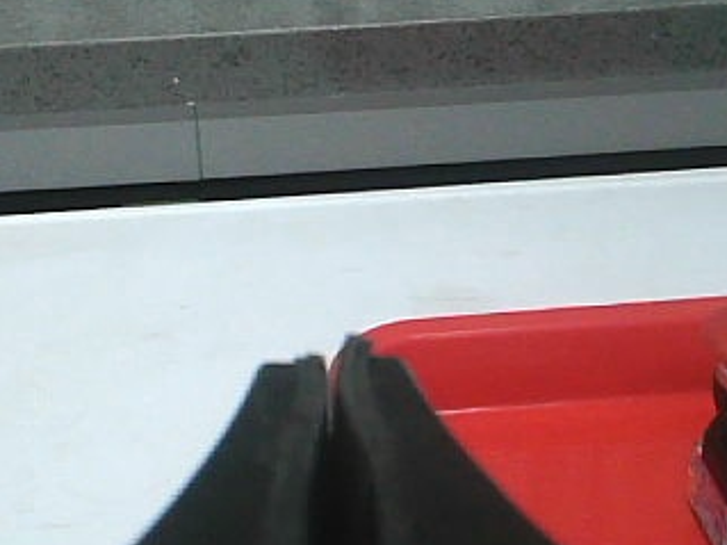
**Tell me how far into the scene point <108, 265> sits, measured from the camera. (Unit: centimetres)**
Its depth is about 56.9 cm.

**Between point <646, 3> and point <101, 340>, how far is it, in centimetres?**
Estimated: 33.8 cm.

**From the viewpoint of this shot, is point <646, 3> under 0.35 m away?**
no

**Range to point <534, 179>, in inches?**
Approximately 25.5 in.

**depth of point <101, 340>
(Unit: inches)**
Roughly 19.9 in from the viewpoint.

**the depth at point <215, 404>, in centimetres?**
Roughly 46.1 cm.

